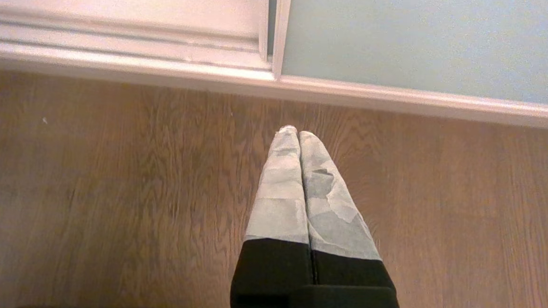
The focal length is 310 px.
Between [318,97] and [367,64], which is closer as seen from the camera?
[367,64]

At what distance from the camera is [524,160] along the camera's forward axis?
734 millimetres

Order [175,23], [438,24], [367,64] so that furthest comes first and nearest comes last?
[175,23] > [367,64] > [438,24]

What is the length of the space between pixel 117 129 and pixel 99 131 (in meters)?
0.040

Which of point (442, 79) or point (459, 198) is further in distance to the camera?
point (459, 198)

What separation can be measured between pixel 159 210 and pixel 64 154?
9.85 inches

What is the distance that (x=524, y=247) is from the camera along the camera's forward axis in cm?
69.2

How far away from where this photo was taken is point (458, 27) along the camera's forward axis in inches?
17.19

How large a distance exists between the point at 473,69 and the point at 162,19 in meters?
0.624

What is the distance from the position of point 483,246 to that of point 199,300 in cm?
63.5

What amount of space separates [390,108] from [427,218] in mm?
263

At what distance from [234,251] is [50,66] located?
582 mm

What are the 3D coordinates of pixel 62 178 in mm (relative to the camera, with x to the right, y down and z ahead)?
(-463, 54, 651)

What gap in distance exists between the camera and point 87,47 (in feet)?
2.113

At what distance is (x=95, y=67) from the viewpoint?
2.160 feet

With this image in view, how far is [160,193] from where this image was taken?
0.658 metres

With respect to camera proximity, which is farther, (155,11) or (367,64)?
(155,11)

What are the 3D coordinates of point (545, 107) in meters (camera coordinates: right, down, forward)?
(0.578, -0.098, 0.652)

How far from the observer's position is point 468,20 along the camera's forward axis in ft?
1.387

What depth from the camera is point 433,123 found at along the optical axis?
735mm

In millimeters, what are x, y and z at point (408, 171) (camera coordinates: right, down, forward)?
(310, 40, 709)

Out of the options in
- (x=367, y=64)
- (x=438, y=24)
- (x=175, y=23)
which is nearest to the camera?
(x=438, y=24)

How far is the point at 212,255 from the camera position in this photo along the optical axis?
63.9 cm
